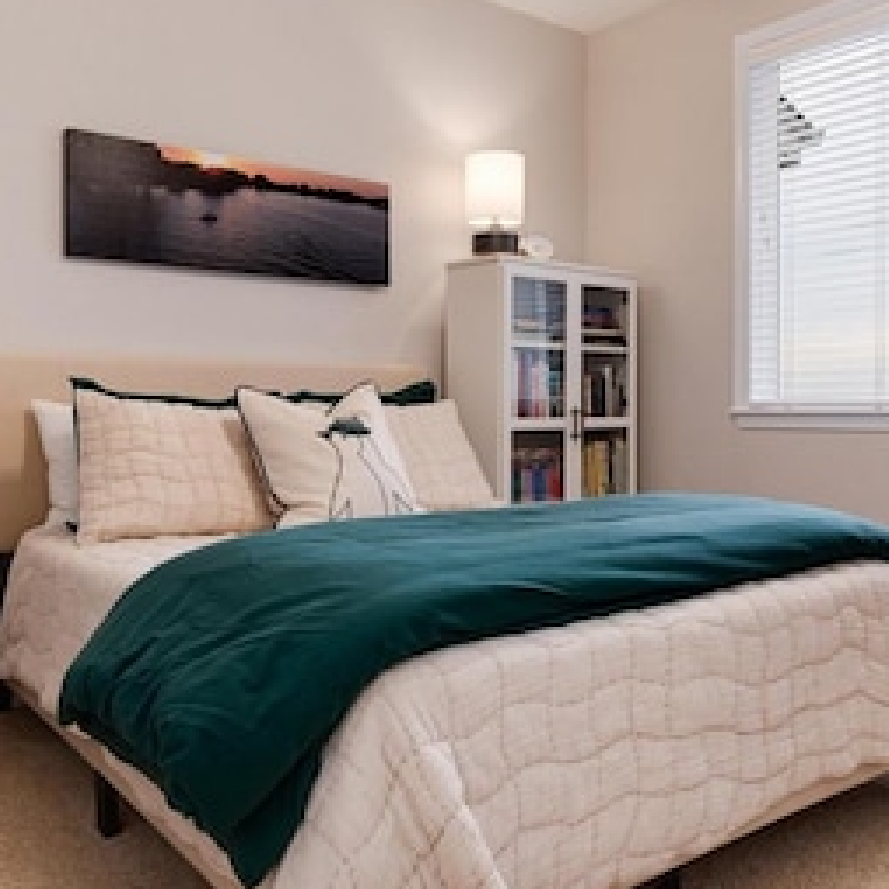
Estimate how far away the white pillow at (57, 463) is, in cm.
278.3
